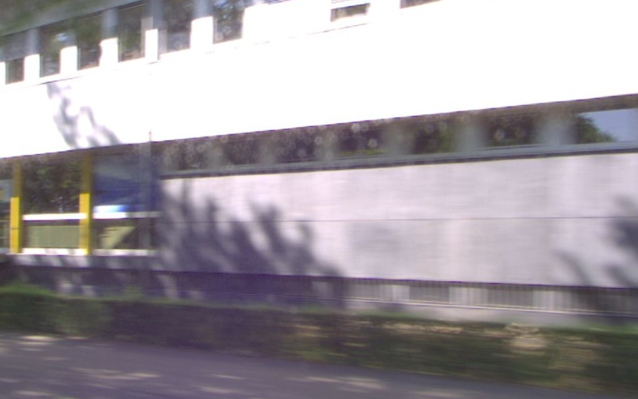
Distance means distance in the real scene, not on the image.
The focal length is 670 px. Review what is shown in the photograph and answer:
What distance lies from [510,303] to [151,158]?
949cm

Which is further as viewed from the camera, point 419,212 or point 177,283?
point 177,283

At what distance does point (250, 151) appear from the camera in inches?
637

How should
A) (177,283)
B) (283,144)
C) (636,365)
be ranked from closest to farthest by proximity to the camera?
1. (636,365)
2. (283,144)
3. (177,283)

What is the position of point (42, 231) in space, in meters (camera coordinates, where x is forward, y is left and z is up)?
(19.09, 8.18, -0.89)

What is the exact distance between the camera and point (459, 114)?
12968 millimetres

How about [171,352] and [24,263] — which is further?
[24,263]

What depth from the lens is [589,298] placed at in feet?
39.8

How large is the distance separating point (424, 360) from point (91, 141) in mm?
12043

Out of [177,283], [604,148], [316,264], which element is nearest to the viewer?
[604,148]

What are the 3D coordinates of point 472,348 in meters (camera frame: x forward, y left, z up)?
(7.79, -1.73, -1.64)

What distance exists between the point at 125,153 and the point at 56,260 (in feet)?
11.9

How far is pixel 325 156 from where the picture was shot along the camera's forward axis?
47.8ft

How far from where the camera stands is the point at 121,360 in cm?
859

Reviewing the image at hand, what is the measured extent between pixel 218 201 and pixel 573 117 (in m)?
7.68

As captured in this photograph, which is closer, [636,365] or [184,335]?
[636,365]

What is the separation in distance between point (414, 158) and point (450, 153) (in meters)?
3.03

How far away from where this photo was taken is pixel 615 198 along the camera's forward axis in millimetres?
11921

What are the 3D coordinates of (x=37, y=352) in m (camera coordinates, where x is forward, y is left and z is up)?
(9.12, 4.02, -2.10)

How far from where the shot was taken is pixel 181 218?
16.2 meters

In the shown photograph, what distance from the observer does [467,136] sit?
13180 mm

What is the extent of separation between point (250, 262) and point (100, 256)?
4830 mm

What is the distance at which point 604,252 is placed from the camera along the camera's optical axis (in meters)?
11.9
